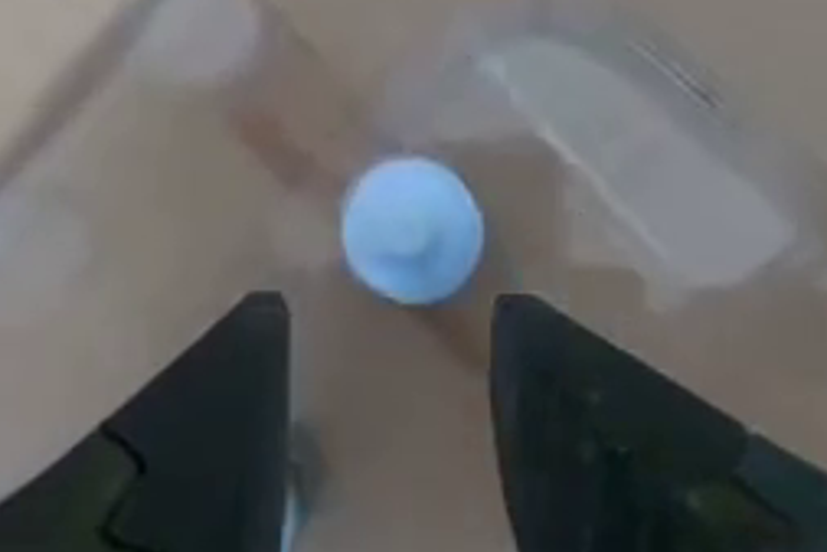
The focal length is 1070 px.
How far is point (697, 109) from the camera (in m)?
0.163
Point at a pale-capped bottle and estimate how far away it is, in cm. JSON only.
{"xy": [410, 227], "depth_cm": 16.2}
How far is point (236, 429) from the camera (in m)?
0.074
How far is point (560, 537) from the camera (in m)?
0.091
